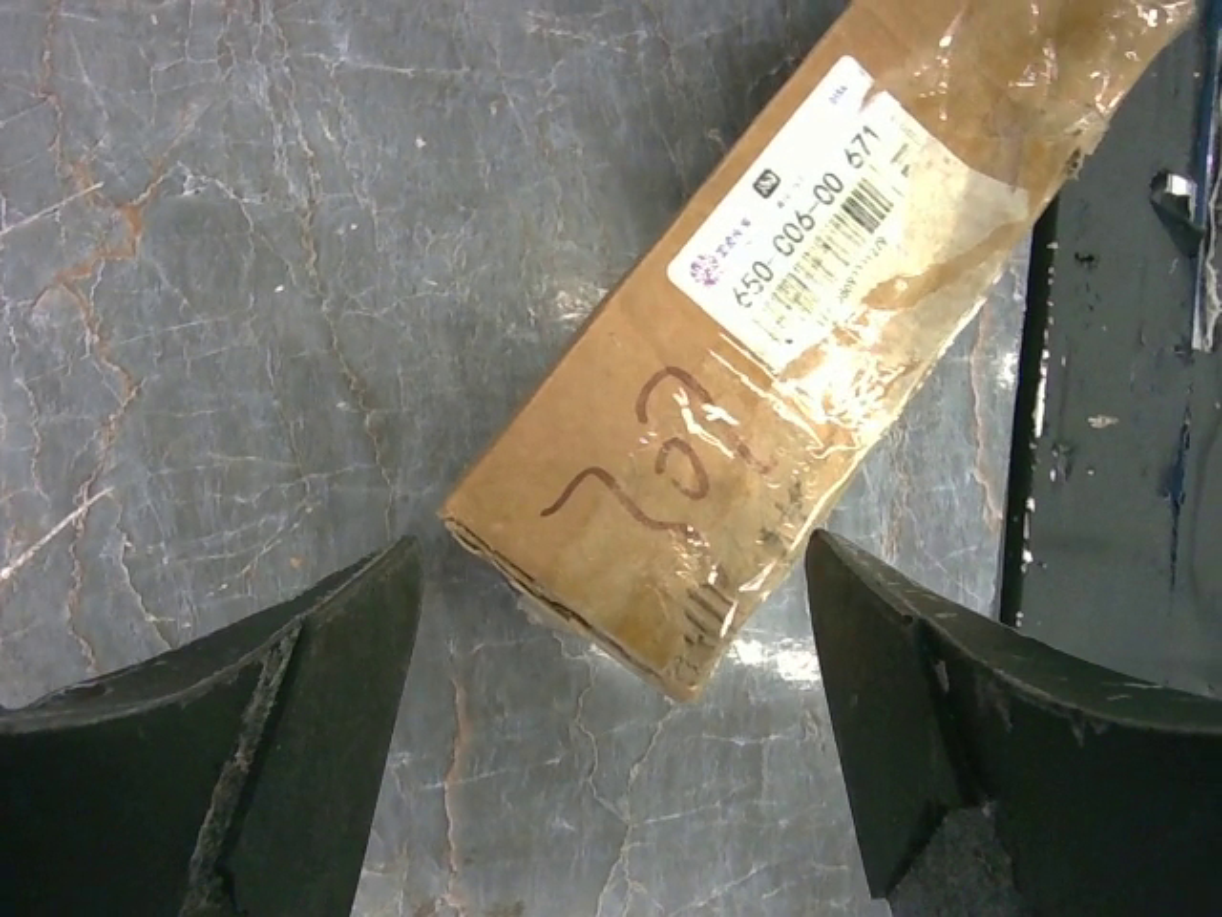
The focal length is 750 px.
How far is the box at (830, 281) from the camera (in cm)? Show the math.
Actual size ≈ 7.1 cm
Opposite edges: (703, 187), (936, 360)
Size in the image = √((936 − 703)² + (360 − 187)²) = 290 px
Distance from the camera = focal length × actual size / size in the image = 750 × 7.1 / 290 = 18.4 cm
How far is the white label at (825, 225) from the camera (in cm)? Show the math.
Actual size ≈ 3.7 cm
Opposite edges: (753, 165), (872, 264)
Size in the image = √((872 − 753)² + (264 − 165)²) = 155 px
Distance from the camera = focal length × actual size / size in the image = 750 × 3.7 / 155 = 17.9 cm
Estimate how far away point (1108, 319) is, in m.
0.276
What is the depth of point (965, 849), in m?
0.088
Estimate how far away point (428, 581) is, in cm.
23.0
